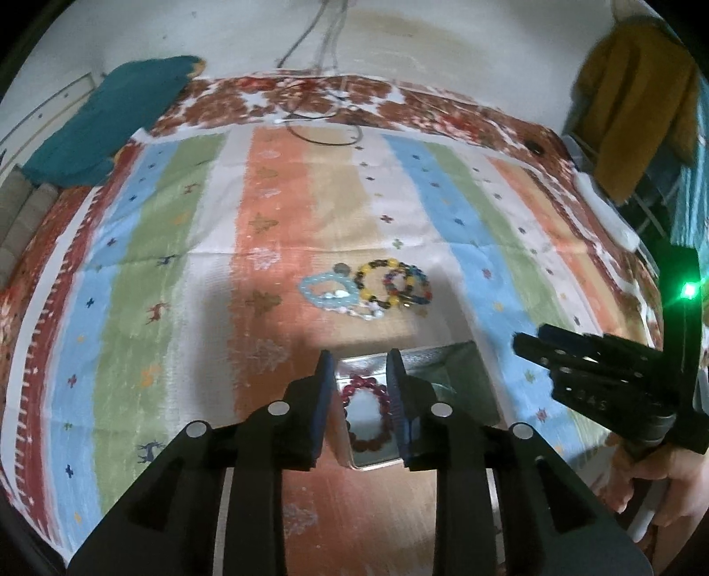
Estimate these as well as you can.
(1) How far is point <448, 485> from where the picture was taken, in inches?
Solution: The camera is 2.0 inches from point <448, 485>.
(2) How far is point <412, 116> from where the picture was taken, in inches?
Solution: The camera is 28.1 inches from point <412, 116>.
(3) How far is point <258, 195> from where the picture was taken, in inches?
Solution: The camera is 15.5 inches from point <258, 195>.
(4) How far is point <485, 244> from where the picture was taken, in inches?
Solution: The camera is 17.1 inches from point <485, 244>.
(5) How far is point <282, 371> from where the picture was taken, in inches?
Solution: The camera is 9.9 inches from point <282, 371>.
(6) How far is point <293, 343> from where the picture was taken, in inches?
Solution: The camera is 10.8 inches from point <293, 343>.
